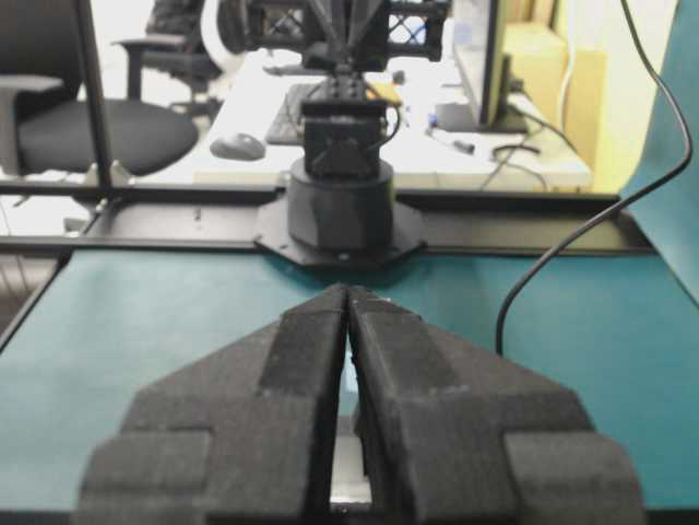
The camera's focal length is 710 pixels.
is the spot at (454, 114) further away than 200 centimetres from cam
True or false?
False

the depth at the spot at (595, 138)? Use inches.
About 87.0 inches

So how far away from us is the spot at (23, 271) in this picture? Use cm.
About 79.4 centimetres

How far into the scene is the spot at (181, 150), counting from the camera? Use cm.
About 184.8 centimetres

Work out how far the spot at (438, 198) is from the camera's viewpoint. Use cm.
About 96.2 centimetres

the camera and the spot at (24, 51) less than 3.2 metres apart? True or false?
True

